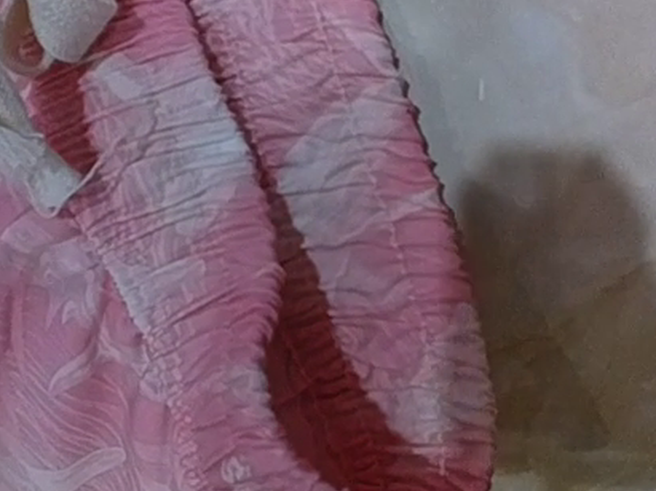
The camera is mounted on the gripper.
Operator: Estimate how far from the lens the spot at pixel x=452, y=128 is.
A) 64 millimetres
B) 104 millimetres
Robot: B)
Operator: Guess how far the spot at pixel x=313, y=333 is from the lens.
A) 63 millimetres
B) 107 millimetres
Robot: B)
Operator: i need the depth for the spot at pixel x=278, y=290
A) 409 millimetres
B) 99 millimetres
C) 202 millimetres
Robot: B)
